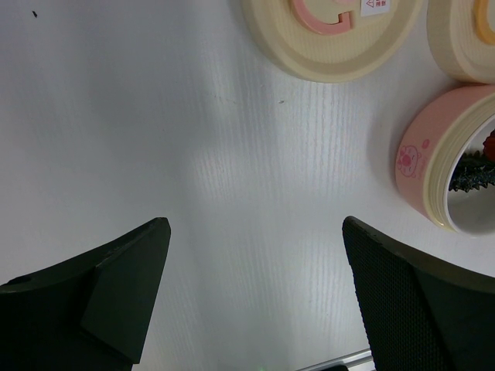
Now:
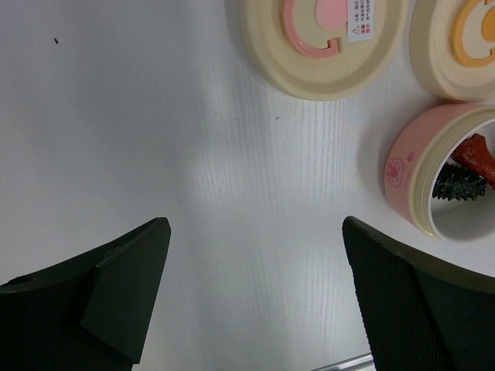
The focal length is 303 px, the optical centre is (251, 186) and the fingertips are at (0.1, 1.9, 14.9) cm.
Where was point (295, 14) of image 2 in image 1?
out of view
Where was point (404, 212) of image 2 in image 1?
[417, 204]
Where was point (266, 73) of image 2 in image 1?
[270, 51]
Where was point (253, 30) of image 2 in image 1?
[256, 2]
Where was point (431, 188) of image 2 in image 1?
[449, 179]
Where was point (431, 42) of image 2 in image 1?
[452, 16]
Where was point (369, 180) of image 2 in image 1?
[379, 169]
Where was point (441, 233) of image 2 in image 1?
[456, 225]
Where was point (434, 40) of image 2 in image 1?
[455, 14]
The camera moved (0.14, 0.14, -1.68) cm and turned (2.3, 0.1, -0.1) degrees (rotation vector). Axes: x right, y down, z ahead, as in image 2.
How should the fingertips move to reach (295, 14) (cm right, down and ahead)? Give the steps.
In image 1: out of view, so can't triangulate
Depth ≈ 19.2 cm
Right of the camera = (x - centre x) × depth / focal length = (295 - 251) × 19.2 / 303 = 2.8 cm
Down from the camera = (y - centre y) × depth / focal length = (14 - 186) × 19.2 / 303 = -10.9 cm
Offset = (right, down, depth) - fingertips = (2.8, -10.9, 19.2) - (0.1, 1.9, 14.9) = (2.7, -12.8, 4.3) cm
Is that point where the fingertips would close? no
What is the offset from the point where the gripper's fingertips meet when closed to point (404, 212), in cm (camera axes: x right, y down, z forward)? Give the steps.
In image 1: (417, 204)
Lens distortion: small
Without the rotation = (417, 204) rotated by (-2.3, -0.1, 0.1) degrees = (417, 217)
Parallax in x = 417 - 404 = 13 px
Pixels from centre = 417 - 251 = 166 px
Depth = (focal length × move right - pixels from centre × move ahead) / parallax = (303 × 0.14 - 166 × (-1.68)) / 13 = (42.42 - (-278.88)) / 13 = 321.3 / 13 = 24.7 cm
Right of the camera ≈ 12.6 cm
Down from the camera ≈ 2.2 cm
Offset = (right, down, depth) - fingertips = (12.6, 2.2, 24.7) - (0.1, 1.9, 14.9) = (12.5, 0.3, 9.8) cm
Is that point where the fingertips would close? no
